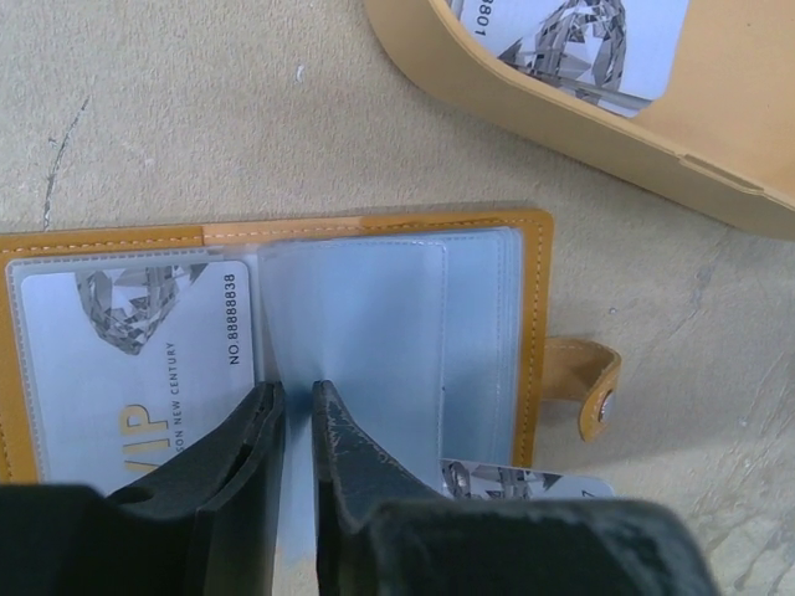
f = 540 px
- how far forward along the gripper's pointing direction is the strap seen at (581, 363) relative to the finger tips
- Roughly 1.6 centimeters ahead of the tips.
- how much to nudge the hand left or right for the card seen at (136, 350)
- About 4.0 centimeters left.
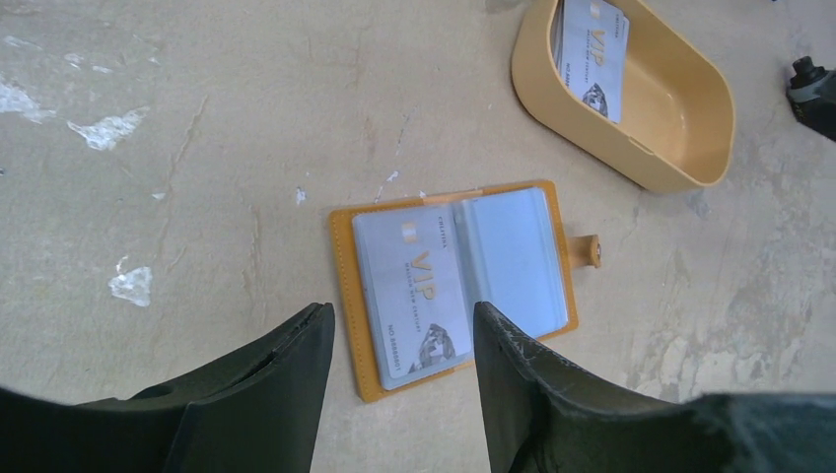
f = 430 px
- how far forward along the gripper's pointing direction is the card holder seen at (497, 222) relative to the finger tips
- Roughly 10.3 centimeters ahead of the tips.
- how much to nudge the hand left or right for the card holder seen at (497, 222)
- About 5.3 centimeters right.
